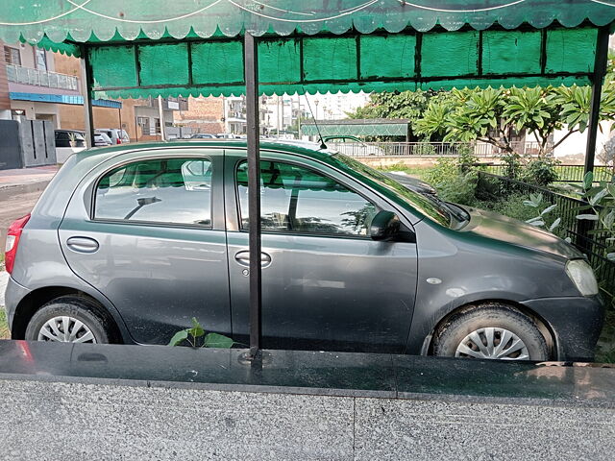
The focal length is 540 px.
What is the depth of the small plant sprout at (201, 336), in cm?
321.7
